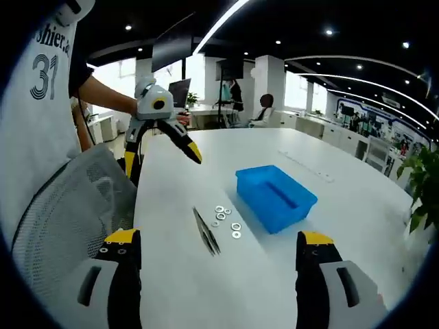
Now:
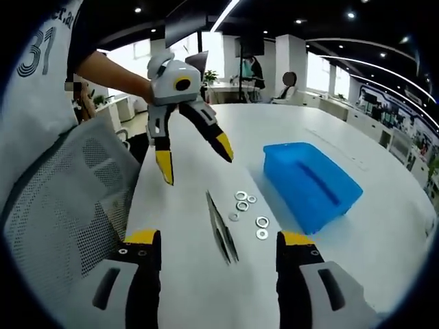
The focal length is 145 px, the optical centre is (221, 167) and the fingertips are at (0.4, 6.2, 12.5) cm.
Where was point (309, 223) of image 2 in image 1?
[273, 226]
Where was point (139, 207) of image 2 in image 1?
[136, 220]
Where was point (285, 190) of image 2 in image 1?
[253, 203]
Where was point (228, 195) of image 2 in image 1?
[209, 208]
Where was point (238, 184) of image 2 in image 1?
[216, 201]
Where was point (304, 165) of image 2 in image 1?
[271, 184]
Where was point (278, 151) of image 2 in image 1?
[248, 174]
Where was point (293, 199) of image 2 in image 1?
[259, 209]
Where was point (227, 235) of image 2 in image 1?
[210, 236]
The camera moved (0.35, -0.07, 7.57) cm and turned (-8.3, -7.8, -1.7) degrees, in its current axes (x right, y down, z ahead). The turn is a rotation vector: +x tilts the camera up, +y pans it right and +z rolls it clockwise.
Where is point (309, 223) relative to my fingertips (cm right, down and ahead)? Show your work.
In image 1: (273, 226)
Lens distortion: too large to triangulate
Depth ≈ 15.3 cm
Right of the camera ≈ 11.5 cm
Down from the camera ≈ 7.2 cm
Offset = (right, down, depth) - fingertips = (11.5, 7.2, 15.3) - (0.4, 6.2, 12.5) = (11.1, 1.0, 2.8) cm
Would the fingertips close on that exact spot? no
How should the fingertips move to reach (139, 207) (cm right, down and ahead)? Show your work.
In image 1: (136, 220)
Lens distortion: too large to triangulate
Depth ≈ 20.4 cm
Right of the camera ≈ -13.4 cm
Down from the camera ≈ 6.5 cm
Offset = (right, down, depth) - fingertips = (-13.4, 6.5, 20.4) - (0.4, 6.2, 12.5) = (-13.8, 0.3, 7.9) cm
Would the fingertips close on that exact spot? no
